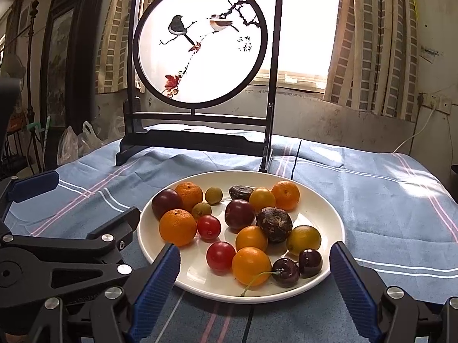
From the camera's view, does putting your hand on the right side of the red tomato near (220, 253) and pushing move the red tomato near (220, 253) toward the dark purple fruit near (310, 260)? no
If the arm is centered on the red tomato near (220, 253) and needs to be centered on the dark purple fruit near (310, 260), does it move left or right in the camera view? right
